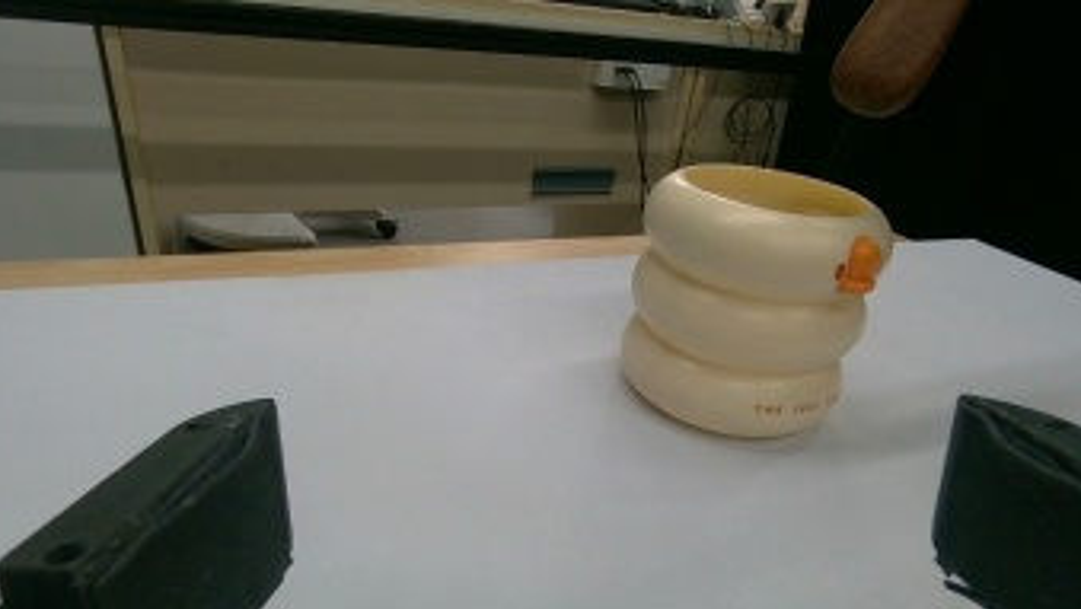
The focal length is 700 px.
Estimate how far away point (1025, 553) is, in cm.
7.6
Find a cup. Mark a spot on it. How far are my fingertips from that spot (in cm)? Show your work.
Where the fingertips would meet: pixel (595, 428), depth: about 11.4 cm
Cup: pixel (757, 298), depth: about 27.0 cm
Ahead = object depth - fingertip depth = 27.0 - 11.4 = 15.6 cm
Right of the fingertips: about 7.6 cm
Down from the fingertips: about -4.1 cm
Distance = sqrt(ahead^2 + right^2 + down^2) = sqrt(15.6^2 + 7.6^2 + (-4.1)^2) = 17.8 cm
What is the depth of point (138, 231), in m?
1.275
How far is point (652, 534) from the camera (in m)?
0.245
